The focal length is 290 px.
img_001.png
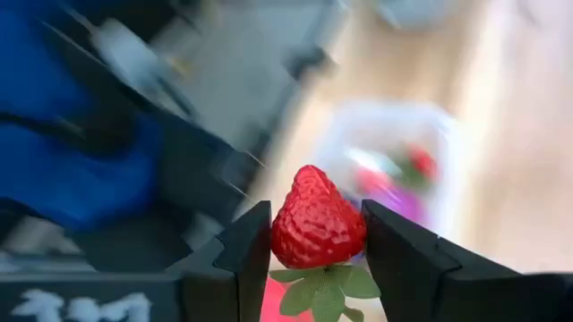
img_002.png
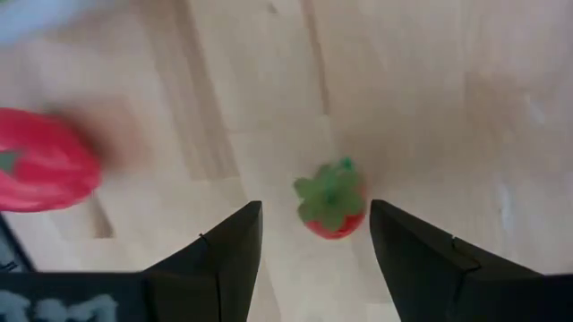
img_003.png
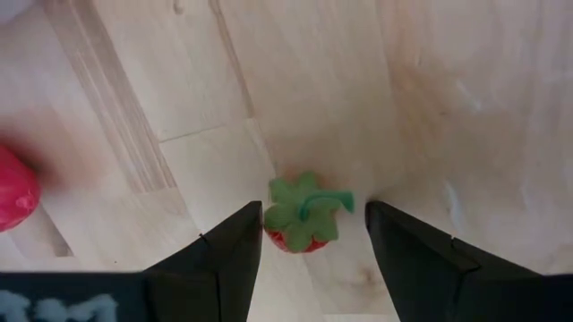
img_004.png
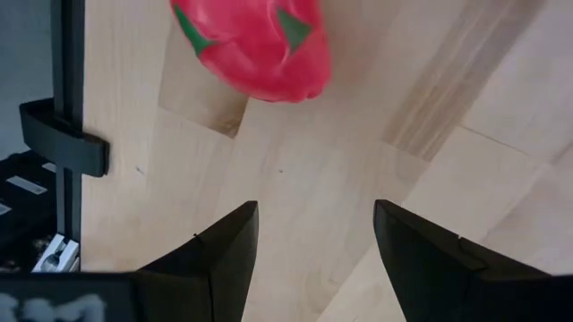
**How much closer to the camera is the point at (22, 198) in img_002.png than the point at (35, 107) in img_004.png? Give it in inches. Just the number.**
2.0

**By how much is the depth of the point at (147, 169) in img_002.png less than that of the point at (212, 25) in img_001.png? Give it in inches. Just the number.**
71.4

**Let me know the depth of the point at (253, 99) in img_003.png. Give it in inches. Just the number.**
4.0

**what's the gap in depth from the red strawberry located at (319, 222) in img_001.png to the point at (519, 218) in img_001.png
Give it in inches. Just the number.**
5.9

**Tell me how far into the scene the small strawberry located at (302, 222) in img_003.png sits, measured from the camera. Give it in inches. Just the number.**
4.2

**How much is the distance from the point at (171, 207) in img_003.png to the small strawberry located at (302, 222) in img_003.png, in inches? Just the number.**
2.5

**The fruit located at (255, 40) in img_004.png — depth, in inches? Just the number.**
3.6

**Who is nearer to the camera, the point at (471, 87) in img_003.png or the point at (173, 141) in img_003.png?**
point at (471, 87) in img_003.png

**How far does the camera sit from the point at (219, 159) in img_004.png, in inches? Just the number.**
6.4

